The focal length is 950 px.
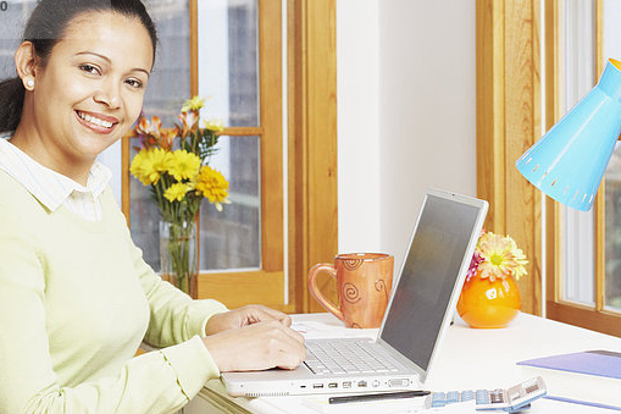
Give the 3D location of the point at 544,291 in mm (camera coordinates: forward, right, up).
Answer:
(2295, 563, -202)

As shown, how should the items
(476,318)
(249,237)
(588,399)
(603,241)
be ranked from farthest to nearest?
(249,237) → (603,241) → (476,318) → (588,399)

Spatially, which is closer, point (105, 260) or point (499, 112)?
point (105, 260)

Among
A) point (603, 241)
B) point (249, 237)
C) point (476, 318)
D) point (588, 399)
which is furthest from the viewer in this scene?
point (249, 237)

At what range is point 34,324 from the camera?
1.27 meters

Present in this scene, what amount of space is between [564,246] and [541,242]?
0.05 metres

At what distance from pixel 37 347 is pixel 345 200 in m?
1.68

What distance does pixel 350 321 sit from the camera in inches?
72.7

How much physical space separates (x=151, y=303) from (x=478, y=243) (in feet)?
2.11

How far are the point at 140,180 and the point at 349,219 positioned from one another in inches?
26.2

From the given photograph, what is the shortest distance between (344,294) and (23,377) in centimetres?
75

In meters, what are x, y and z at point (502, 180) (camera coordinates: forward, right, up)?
(2.26, 0.45, 0.06)

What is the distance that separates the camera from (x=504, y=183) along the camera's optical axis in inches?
88.8

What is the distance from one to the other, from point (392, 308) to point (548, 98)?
832 mm

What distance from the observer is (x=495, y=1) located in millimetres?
2234

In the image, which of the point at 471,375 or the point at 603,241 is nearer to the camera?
the point at 471,375

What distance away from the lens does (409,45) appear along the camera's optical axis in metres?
2.68

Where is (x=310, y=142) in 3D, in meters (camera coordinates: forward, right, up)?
(2.81, 0.00, 0.19)

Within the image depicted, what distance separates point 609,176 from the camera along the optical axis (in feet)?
7.01

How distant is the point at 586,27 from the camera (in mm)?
2174

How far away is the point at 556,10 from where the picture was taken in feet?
7.26

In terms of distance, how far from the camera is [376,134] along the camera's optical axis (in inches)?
113
